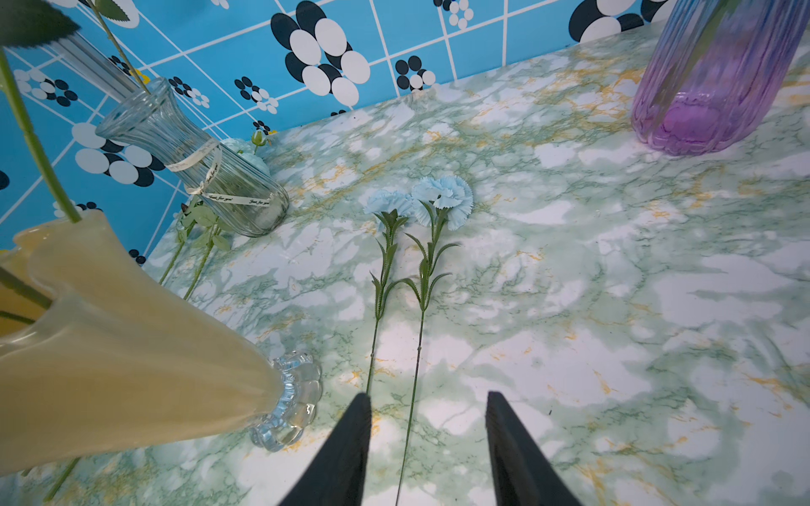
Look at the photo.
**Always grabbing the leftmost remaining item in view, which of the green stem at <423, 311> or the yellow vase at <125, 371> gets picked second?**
the green stem

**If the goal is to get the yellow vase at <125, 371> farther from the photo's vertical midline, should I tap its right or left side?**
right

